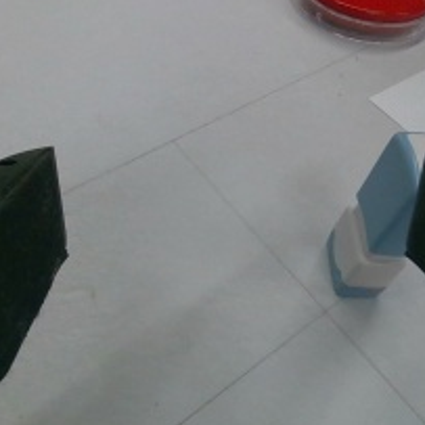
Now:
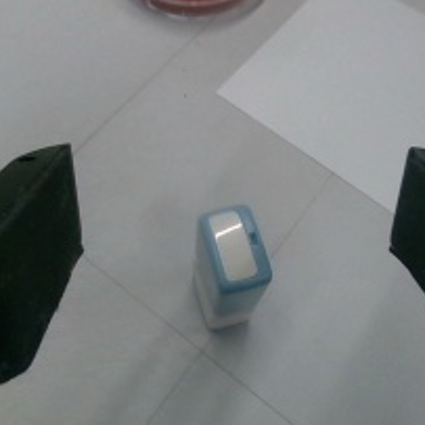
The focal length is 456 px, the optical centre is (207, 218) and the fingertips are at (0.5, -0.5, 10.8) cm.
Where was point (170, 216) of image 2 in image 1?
[312, 185]
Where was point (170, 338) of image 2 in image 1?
[295, 290]
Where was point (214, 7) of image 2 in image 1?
[378, 30]
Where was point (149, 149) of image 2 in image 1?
[300, 127]
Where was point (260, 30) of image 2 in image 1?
[416, 61]
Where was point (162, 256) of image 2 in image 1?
[299, 216]
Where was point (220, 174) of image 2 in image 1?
[365, 163]
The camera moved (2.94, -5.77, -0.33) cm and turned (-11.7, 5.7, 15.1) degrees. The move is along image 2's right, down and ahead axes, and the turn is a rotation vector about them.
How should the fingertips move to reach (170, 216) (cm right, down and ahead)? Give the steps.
In image 1: (312, 185)
Lens distortion: small
With the camera's turn undone = (312, 185) rotated by (11.7, -5.7, -15.1) degrees = (244, 70)
Disparity in y = 70 - 216 = -146 px
Pixels from centre = 70 - 218 = -148 px
Depth = (focal length × move down - pixels from centre × move ahead) / disparity = (456 × (-5.77) - (-148) × (-0.33)) / (-146) = (-2631.12 - 48.84) / (-146) = -2679.96 / (-146) = 18.4 cm
Right of the camera = (x - centre x) × depth / focal length = (170 - 207) × 18.4 / 456 = -1.5 cm
Down from the camera = (y - centre y) × depth / focal length = (216 - 218) × 18.4 / 456 = -0.1 cm
From the fingertips = (right, down, depth) - fingertips = (-1.5, -0.1, 18.4) - (0.5, -0.5, 10.8) = (-2.0, 0.4, 7.6) cm
Between the fingers? no
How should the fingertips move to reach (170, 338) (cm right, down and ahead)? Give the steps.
In image 1: (295, 290)
Lens distortion: small
With the camera's turn undone = (295, 290) rotated by (11.7, -5.7, -15.1) degrees = (252, 178)
Disparity in y = 178 - 338 = -160 px
Pixels from centre = 178 - 218 = -40 px
Depth = (focal length × move down - pixels from centre × move ahead) / disparity = (456 × (-5.77) - (-40) × (-0.33)) / (-160) = (-2631.12 - 13.2) / (-160) = -2644.32 / (-160) = 16.5 cm
Right of the camera = (x - centre x) × depth / focal length = (170 - 207) × 16.5 / 456 = -1.3 cm
Down from the camera = (y - centre y) × depth / focal length = (338 - 218) × 16.5 / 456 = 4.3 cm
From the fingertips = (right, down, depth) - fingertips = (-1.3, 4.3, 16.5) - (0.5, -0.5, 10.8) = (-1.8, 4.8, 5.7) cm
Between the fingers? no
